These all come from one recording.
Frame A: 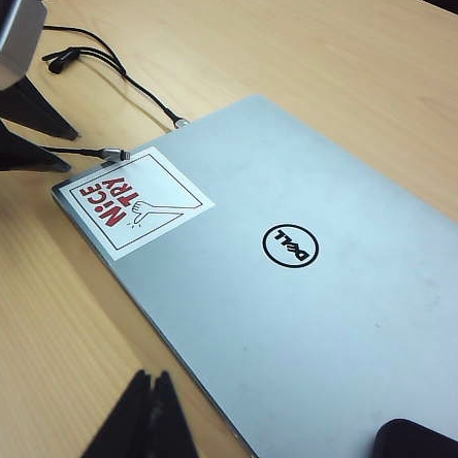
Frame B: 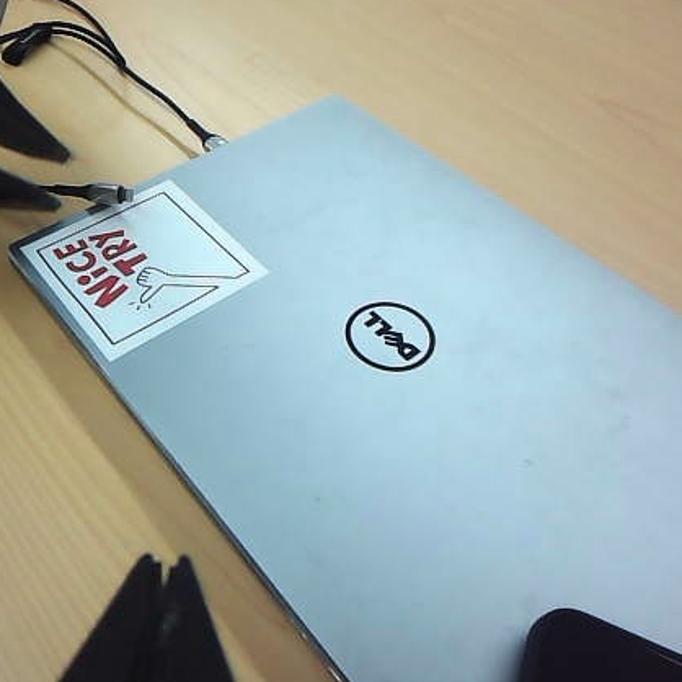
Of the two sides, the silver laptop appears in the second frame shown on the right.
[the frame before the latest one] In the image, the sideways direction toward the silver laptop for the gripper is right.
